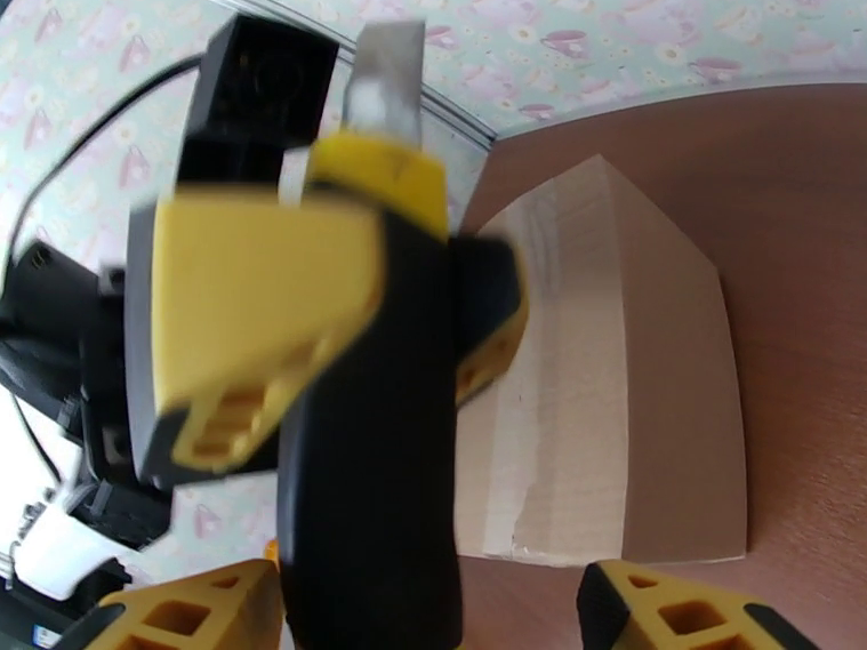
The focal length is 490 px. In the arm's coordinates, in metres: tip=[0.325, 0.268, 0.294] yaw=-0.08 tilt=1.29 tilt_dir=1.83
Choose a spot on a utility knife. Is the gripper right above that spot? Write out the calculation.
Utility knife: at (364, 435)
Where the gripper would land: (451, 578)
Gap right in the image ≈ 0.011 m, after correcting for the viewing angle (in raw pixels, the point is left of the landing spot)
Gap up in the image ≈ 0.020 m
Image right, in the arm's axes = (cos(yaw), sin(yaw)) = (cos(-0.08), sin(-0.08)) = (0.997, -0.080)
Image up, in the arm's axes = (-sin(yaw), cos(yaw)) = (0.080, 0.997)
Move = gap right · image right + gap up · image up = 0.011 · (0.997, -0.080) + 0.020 · (0.080, 0.997) = (0.013, 0.019) m
New position = tip + move = (0.325, 0.268) + (0.013, 0.019) = (0.338, 0.287) m
Length of the move = √(0.013² + 0.019²) = 0.023 m
Lined up (within 0.02 m)? 0.023 ≥ 0.02, so no
